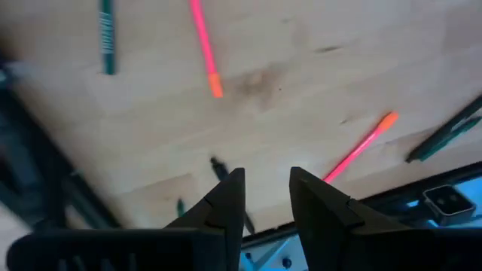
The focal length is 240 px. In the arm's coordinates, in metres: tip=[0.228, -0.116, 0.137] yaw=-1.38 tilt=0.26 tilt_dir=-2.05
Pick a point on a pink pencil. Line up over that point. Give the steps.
Pink pencil: pixel (212, 71)
Where the gripper would land: (222, 83)
Gap right in the image ≈ -0.010 m
Gap up in the image ≈ 0.012 m
Image right, in the arm's axes = (cos(yaw), sin(yaw)) = (cos(-1.38), sin(-1.38)) = (0.190, -0.982)
Image up, in the arm's axes = (-sin(yaw), cos(yaw)) = (0.982, 0.190)
Move = gap right * image right + gap up * image up = -0.010 * (0.190, -0.982) + 0.012 * (0.982, 0.190) = (0.010, 0.012) m
New position = tip + move = (0.228, -0.116) + (0.010, 0.012) = (0.238, -0.104) m
Distance to move = sqrt(0.010^2 + 0.012^2) = 0.016 m
Lined up already (within 0.02 m)? 0.016 < 0.02, so yes
